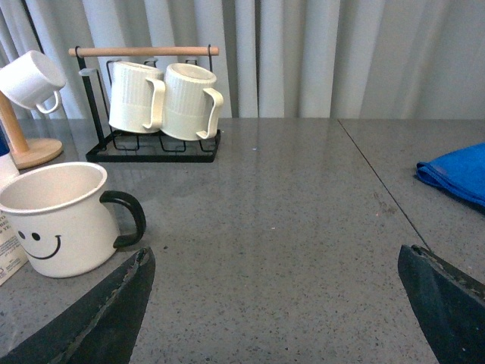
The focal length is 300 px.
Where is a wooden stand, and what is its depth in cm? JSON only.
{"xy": [29, 153], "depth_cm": 54.7}
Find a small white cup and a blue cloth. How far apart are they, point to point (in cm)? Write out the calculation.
Small white cup: pixel (139, 86), depth ≈ 45.1 cm
Blue cloth: pixel (457, 172), depth ≈ 42.4 cm
Difference in the image plane ≈ 47.8 cm
Depth difference = 45.1 − 42.4 = 2.7 cm
Straight-line distance = √(difference in the image plane² + depth difference²) = √(47.8² + 2.7²) = 47.9 cm
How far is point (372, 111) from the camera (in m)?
0.744
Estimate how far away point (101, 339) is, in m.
0.069
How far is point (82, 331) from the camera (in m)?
0.065
